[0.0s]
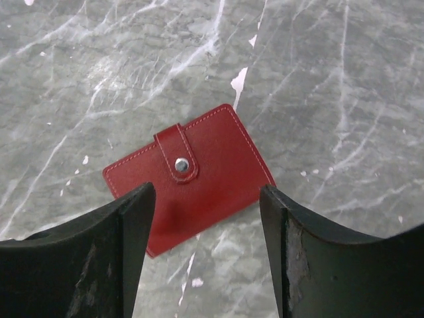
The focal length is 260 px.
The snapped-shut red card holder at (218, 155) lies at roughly 19 centimeters from the camera.
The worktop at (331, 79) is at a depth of 22 centimeters.
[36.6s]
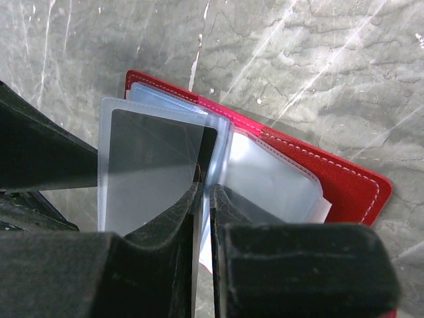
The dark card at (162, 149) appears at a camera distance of 14 centimeters.
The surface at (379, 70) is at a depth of 10 centimeters.
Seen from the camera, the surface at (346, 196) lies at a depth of 11 centimeters.
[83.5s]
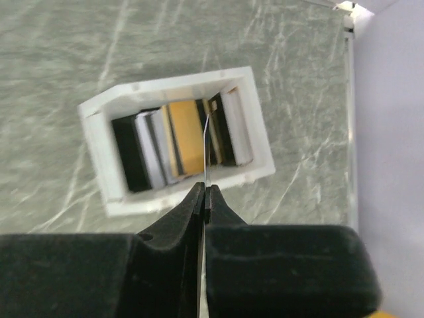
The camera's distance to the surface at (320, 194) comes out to 40 centimeters.
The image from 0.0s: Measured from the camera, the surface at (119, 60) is 21 centimeters away.
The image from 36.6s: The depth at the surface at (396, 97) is 9 centimeters.
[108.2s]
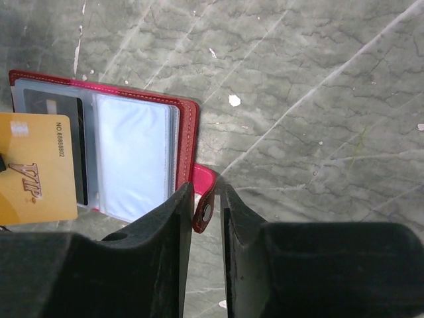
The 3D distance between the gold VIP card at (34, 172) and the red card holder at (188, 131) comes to 11 centimeters.
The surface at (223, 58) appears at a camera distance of 15 centimeters.
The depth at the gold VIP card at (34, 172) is 17 centimeters.
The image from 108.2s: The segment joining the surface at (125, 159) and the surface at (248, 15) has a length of 12 centimeters.
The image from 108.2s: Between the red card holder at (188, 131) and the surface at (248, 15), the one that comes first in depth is the surface at (248, 15).
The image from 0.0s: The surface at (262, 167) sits 19 centimeters from the camera.
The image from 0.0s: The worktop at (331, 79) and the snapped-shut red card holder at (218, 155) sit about 12 centimeters from each other.
